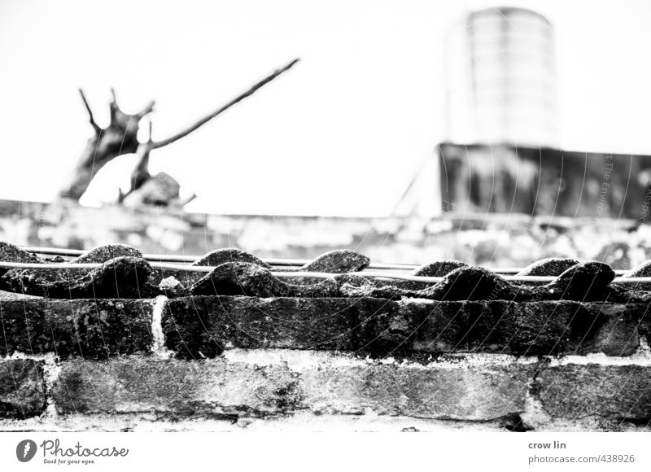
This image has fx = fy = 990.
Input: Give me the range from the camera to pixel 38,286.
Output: Maybe 46.1 cm.
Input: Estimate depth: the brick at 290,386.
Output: About 46.5 cm.
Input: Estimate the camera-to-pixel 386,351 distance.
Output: About 46.9 cm from the camera.
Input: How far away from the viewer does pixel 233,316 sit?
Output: Pixel 233,316 sits about 46.3 cm away.
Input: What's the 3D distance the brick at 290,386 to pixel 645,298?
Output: About 18.1 cm, straight-line.
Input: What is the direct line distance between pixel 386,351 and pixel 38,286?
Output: roughly 16.6 cm
